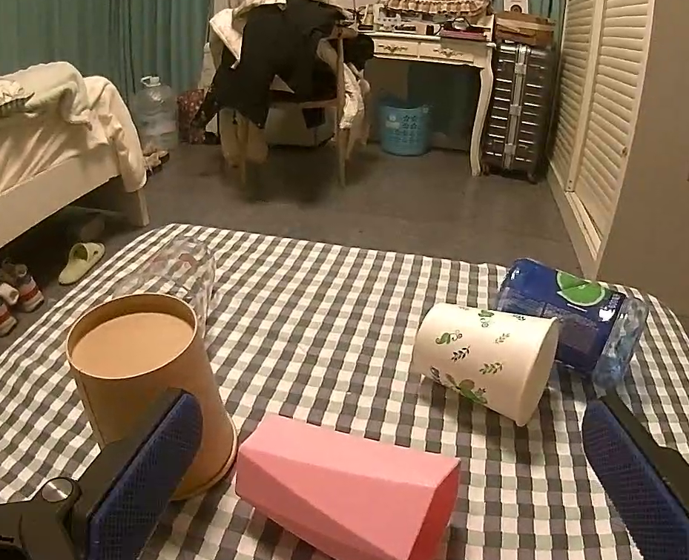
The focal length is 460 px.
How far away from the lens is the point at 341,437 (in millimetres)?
209

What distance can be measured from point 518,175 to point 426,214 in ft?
2.673

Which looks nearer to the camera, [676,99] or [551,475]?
[551,475]

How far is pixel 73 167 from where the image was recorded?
4.173 ft

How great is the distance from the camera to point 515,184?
2.242 metres

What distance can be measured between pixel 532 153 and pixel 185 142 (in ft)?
6.933

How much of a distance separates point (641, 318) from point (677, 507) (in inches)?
10.28

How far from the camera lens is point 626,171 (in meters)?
1.058

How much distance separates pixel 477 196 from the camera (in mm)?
2083

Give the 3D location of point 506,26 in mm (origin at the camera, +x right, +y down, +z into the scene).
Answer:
(795, -1287, 1956)

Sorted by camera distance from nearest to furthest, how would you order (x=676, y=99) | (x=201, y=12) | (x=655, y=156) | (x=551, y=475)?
(x=551, y=475) → (x=676, y=99) → (x=655, y=156) → (x=201, y=12)

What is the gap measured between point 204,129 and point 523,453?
282.4 cm

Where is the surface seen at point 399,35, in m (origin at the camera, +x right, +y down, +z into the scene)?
(0.255, -1.245, 2.085)

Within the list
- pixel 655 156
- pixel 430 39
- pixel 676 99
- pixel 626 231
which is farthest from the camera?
pixel 430 39

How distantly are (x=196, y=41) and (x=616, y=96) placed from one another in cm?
280.0

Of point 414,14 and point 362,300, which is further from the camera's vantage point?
point 414,14

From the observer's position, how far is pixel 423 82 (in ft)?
8.179

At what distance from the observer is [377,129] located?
2.708 meters

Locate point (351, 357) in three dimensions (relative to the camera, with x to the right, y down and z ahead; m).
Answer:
(0.005, 0.057, 0.338)

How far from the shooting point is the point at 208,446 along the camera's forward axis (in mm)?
231

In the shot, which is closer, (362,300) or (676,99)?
(362,300)

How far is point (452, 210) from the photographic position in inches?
75.84

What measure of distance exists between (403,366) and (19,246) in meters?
1.696
